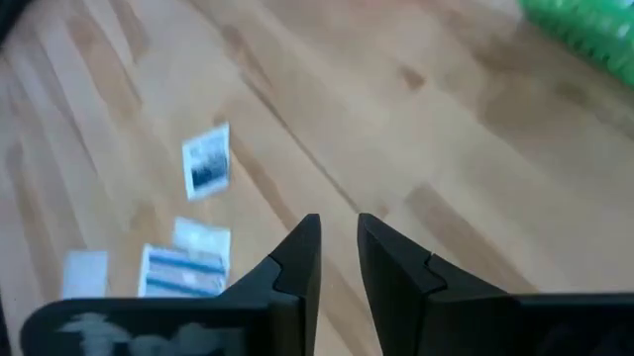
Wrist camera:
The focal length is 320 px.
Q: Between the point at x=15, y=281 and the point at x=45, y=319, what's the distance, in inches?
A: 17.1 inches.
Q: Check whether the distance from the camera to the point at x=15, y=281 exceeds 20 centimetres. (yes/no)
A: Yes.
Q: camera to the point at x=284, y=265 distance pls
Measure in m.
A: 0.070 metres.
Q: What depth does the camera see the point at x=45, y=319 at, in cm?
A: 3.5 centimetres.
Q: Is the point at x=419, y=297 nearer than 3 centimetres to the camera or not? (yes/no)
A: No.
